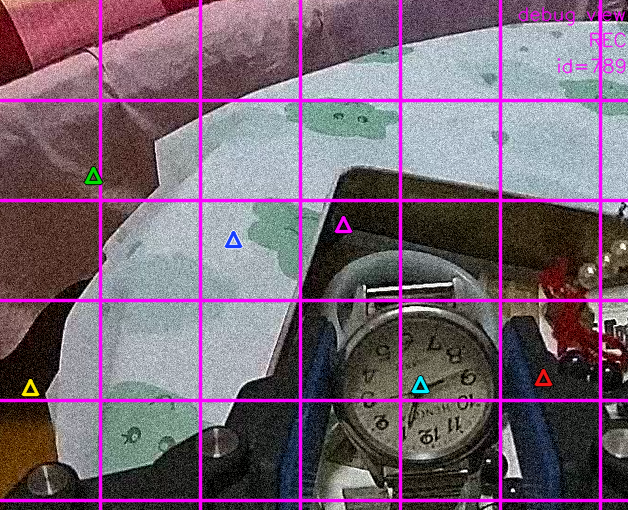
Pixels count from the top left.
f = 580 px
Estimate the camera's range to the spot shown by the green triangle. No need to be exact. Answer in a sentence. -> The spot shown by the green triangle appears at a camera distance of 74 cm.
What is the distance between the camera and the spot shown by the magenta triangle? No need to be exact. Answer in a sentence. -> Measured from the camera, the spot shown by the magenta triangle is 26 cm away.
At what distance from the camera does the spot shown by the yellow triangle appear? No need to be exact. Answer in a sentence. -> Relative to the camera, the spot shown by the yellow triangle sits at a depth of 89 cm.
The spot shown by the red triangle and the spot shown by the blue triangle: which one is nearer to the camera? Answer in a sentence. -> Of the spot shown by the red triangle and the spot shown by the blue triangle, the one in front from the camera's view is the spot shown by the red triangle.
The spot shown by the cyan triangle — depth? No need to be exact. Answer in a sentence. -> The estimated depth of the spot shown by the cyan triangle from the camera is 11 cm.
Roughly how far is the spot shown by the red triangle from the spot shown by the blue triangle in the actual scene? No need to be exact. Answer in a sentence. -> The distance separating the spot shown by the red triangle and the spot shown by the blue triangle is roughly 19 cm.
